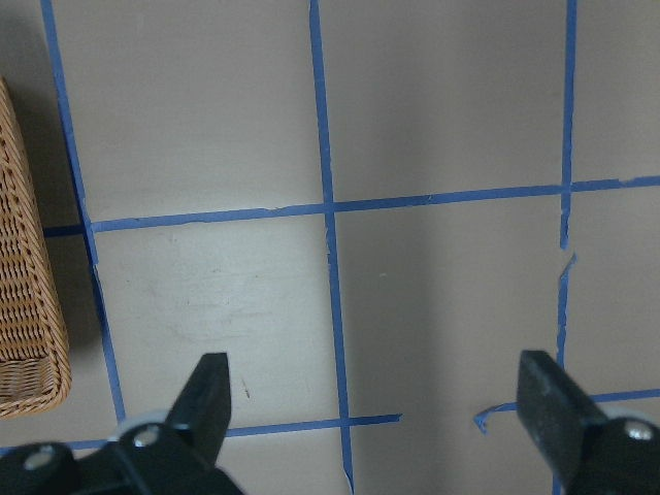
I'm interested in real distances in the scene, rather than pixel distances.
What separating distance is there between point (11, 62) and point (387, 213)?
0.375m

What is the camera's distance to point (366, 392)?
1.713 ft

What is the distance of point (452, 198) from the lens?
0.481 m

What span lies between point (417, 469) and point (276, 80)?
0.443 meters

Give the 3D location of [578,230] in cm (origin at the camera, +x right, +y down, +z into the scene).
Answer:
(24.6, -1.6, 49.4)

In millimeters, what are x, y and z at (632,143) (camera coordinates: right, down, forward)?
(292, -102, 478)

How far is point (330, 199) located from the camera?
477 mm

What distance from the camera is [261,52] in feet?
1.461

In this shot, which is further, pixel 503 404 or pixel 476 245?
pixel 503 404

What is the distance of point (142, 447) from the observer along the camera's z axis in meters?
0.095

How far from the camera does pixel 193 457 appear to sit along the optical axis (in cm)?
9.2

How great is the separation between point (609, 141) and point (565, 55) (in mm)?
96

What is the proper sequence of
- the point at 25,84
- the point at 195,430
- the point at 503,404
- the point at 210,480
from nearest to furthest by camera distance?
the point at 210,480 → the point at 195,430 → the point at 25,84 → the point at 503,404

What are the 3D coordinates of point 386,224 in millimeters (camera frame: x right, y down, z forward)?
(48, -22, 484)

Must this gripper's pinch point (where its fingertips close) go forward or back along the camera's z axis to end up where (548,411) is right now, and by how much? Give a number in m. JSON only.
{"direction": "back", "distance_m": 0.036}

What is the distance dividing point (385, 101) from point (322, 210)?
0.396 feet

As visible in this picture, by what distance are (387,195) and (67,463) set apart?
408 millimetres

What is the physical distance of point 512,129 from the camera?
1.541 feet

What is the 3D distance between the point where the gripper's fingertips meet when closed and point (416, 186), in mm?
339

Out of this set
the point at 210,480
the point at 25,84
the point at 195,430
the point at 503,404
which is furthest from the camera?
the point at 503,404

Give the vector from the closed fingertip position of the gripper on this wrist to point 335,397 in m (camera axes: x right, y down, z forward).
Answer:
(-0.015, 0.125, 0.363)

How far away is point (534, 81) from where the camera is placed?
461 mm

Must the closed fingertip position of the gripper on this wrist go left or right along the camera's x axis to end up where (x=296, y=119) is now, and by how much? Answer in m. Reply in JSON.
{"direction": "left", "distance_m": 0.051}

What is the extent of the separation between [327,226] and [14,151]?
0.901 feet

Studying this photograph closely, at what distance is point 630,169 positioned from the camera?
1.584ft

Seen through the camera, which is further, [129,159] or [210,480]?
[129,159]
